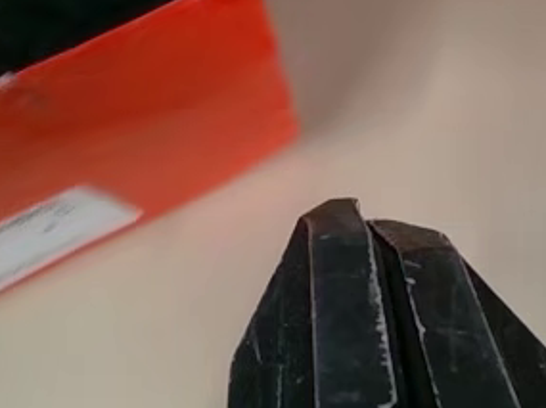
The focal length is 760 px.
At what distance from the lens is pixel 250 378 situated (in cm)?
6.9

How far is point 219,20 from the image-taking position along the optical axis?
0.341 ft

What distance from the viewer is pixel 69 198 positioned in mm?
131

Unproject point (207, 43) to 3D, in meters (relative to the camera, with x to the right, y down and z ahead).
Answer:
(-0.009, -0.023, 0.108)

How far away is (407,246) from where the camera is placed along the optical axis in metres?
0.08

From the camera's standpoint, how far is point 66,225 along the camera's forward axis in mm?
138

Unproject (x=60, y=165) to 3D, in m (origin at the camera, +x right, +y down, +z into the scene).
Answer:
(-0.033, -0.006, 0.120)

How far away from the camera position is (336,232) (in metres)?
0.08

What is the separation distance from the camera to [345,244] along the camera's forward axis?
78 mm

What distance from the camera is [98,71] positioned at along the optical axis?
0.333 feet

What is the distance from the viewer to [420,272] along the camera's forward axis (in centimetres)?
7.5
